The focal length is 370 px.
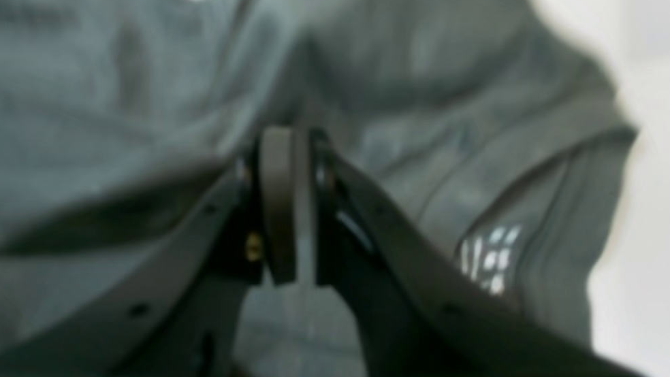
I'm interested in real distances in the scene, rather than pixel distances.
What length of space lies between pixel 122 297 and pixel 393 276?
0.045 m

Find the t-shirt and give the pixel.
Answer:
[33,91]

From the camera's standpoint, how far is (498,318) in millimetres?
58

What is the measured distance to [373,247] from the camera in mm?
74

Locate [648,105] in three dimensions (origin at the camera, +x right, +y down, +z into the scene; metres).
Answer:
(0.147, -0.039, 0.188)

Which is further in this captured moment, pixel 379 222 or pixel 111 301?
pixel 379 222

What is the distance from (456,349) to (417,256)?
0.068 ft

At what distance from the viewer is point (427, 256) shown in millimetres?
70

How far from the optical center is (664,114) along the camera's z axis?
0.188 meters

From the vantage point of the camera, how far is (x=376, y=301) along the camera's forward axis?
0.245 ft

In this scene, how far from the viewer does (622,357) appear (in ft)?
0.580

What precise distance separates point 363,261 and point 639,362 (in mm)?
171

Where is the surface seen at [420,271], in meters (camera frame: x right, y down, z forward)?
(0.015, 0.014, 0.067)

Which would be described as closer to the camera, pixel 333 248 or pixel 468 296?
pixel 468 296

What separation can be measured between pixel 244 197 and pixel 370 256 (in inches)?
1.32

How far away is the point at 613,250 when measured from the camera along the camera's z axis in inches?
7.10

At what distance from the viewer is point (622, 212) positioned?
0.182m

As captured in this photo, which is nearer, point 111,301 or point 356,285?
point 111,301
